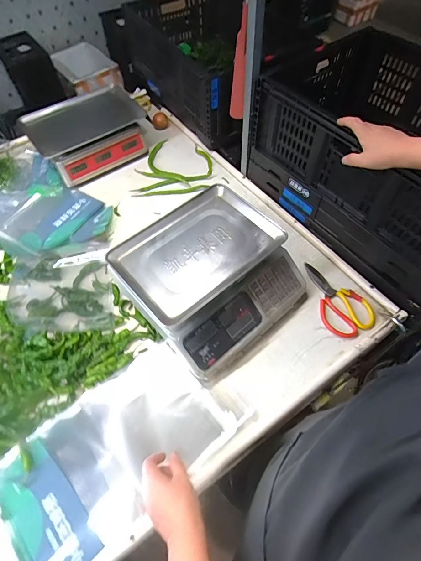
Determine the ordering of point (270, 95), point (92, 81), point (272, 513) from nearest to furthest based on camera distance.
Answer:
point (272, 513) → point (270, 95) → point (92, 81)

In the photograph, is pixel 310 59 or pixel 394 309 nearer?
pixel 394 309

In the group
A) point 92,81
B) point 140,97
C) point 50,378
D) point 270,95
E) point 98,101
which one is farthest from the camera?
point 92,81

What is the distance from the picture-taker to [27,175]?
110.4 centimetres

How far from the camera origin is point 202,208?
77.8cm

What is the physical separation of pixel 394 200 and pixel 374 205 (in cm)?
5.6

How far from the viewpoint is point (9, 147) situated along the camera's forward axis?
1.13m

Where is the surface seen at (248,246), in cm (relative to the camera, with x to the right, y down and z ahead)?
(8.3, -7.3, 70.6)

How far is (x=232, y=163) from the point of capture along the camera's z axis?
41.28 inches

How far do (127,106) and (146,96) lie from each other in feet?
1.00

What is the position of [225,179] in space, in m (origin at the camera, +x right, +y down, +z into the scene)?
(0.047, -0.319, 1.021)

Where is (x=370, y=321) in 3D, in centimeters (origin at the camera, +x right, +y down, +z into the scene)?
(36.3, 9.3, 73.4)

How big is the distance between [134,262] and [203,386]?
0.30 meters

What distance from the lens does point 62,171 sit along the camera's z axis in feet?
3.19

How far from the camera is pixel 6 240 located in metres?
0.89

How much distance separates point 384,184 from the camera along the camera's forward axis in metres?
0.65

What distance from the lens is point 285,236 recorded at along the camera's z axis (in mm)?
702

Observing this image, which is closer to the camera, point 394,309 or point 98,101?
point 394,309

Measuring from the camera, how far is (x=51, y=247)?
882mm

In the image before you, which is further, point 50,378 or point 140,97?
point 140,97

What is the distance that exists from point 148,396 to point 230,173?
2.318ft

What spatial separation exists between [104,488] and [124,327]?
0.31 m

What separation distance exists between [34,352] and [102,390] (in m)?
0.16
